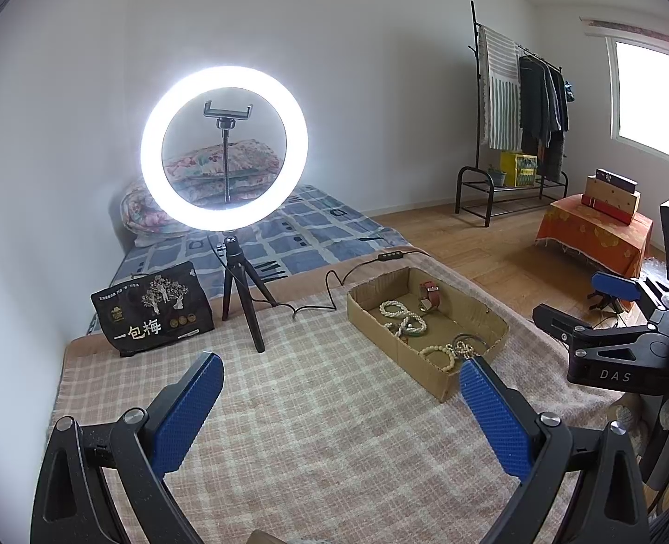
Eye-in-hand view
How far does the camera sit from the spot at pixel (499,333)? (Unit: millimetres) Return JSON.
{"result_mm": 419}
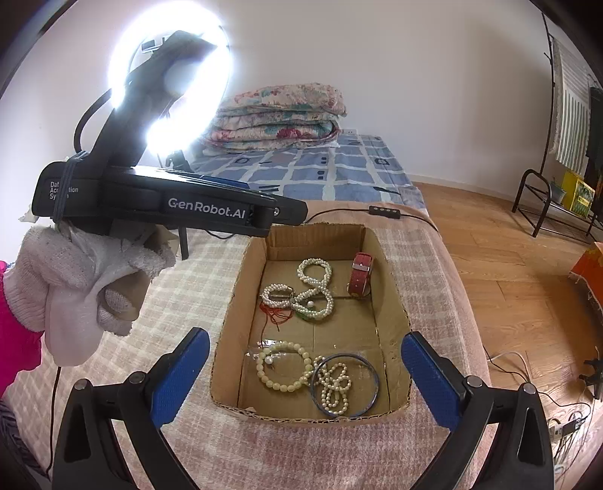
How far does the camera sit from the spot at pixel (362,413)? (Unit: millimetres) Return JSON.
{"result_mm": 185}
